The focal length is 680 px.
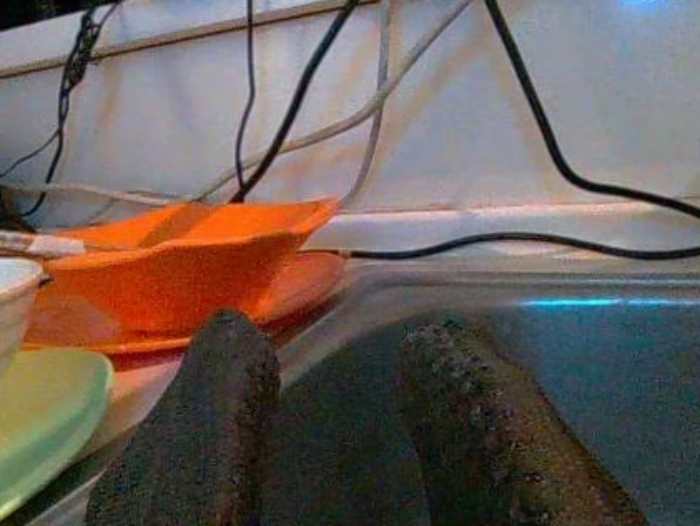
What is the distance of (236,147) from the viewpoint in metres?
0.557

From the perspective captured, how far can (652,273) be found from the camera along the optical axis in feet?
1.409

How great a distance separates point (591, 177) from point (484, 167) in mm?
74

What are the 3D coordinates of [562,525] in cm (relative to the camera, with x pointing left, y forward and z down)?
(-2.0, 6.3, 2.4)

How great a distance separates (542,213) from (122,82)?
1.300 ft

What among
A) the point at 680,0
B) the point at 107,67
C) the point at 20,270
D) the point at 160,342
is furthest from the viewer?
the point at 107,67

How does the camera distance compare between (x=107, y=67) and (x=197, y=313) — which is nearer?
(x=197, y=313)

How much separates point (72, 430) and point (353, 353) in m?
0.174

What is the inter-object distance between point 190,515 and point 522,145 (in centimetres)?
46.8

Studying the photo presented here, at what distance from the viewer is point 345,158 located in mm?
543

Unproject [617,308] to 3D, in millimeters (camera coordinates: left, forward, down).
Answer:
(-157, 406, 27)

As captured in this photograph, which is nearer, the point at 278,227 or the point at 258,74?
the point at 278,227

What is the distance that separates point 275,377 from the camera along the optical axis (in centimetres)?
9.6

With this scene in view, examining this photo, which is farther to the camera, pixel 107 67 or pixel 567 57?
pixel 107 67

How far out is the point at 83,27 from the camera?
0.584 m

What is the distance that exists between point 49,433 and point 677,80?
42.4 centimetres

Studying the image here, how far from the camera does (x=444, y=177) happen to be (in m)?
0.524

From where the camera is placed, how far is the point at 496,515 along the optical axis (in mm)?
70

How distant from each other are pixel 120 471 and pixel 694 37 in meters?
0.472

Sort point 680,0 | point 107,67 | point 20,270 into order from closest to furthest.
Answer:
point 20,270, point 680,0, point 107,67

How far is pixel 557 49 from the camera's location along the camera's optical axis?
46.9 centimetres

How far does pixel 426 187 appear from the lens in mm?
532

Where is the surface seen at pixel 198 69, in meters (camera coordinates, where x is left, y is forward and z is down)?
(0.132, 0.579, -0.168)
